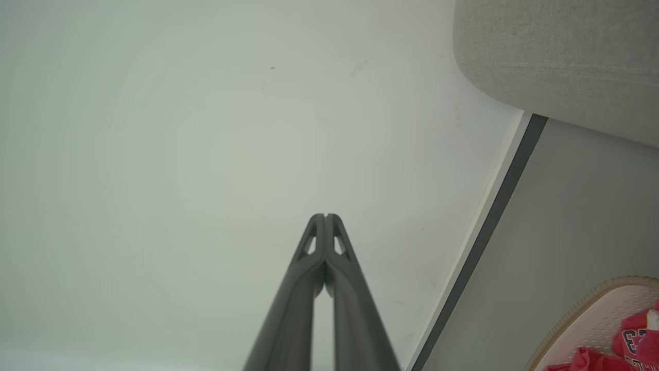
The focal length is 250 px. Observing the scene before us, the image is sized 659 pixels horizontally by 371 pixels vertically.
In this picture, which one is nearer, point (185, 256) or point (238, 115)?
point (238, 115)

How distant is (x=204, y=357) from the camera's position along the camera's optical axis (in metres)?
0.889

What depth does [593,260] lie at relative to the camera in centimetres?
42.0

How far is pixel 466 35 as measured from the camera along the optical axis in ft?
0.984

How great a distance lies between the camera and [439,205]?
63.2 cm

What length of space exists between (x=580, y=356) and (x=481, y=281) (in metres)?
0.376

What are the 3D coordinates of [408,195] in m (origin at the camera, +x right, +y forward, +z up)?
(0.204, 0.612, 0.026)

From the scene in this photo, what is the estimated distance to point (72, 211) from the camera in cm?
59.3

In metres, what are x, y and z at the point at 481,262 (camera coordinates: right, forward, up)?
(0.453, 0.710, -0.163)

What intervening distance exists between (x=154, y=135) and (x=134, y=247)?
1.060 ft

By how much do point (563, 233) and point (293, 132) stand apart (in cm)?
59.4

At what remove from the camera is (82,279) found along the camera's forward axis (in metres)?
0.696

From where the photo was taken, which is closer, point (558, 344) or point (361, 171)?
point (558, 344)

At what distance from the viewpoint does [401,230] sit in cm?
66.1

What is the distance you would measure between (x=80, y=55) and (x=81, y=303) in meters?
0.722

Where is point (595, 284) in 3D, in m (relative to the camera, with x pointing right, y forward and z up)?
(0.481, 0.412, -0.141)

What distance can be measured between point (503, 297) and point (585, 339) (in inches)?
11.91

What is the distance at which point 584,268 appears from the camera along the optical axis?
1.427 ft

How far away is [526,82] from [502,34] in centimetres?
5.3

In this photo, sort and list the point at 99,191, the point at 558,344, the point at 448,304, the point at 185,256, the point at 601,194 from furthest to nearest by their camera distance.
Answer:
the point at 448,304 > the point at 185,256 > the point at 99,191 > the point at 601,194 > the point at 558,344

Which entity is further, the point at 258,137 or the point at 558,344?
the point at 258,137

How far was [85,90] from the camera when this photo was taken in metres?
0.471

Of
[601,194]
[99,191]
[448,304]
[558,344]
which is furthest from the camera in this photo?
[448,304]
